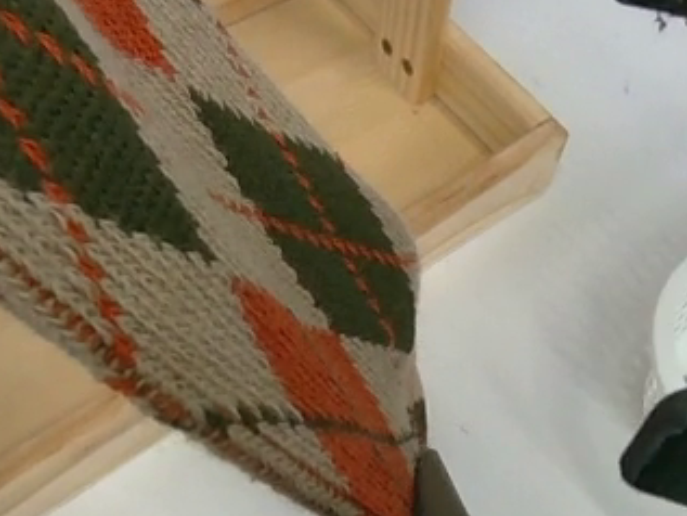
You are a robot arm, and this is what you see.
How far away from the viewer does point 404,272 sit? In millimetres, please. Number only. 147
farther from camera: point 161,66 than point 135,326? Yes
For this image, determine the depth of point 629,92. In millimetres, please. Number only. 590
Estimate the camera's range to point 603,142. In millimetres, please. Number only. 565
